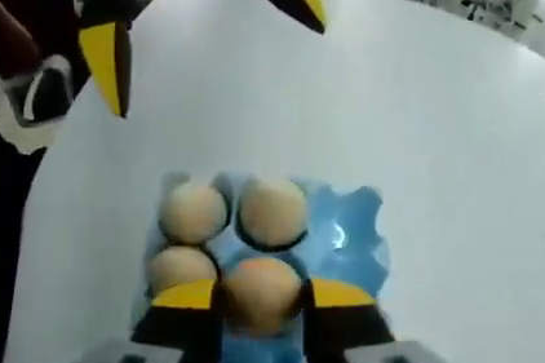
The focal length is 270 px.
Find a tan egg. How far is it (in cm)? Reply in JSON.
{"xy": [195, 209], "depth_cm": 14.5}
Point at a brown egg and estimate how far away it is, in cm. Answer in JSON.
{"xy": [264, 286], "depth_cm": 10.2}
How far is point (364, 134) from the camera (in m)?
0.230
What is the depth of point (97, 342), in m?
0.132
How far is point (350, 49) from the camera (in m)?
0.302
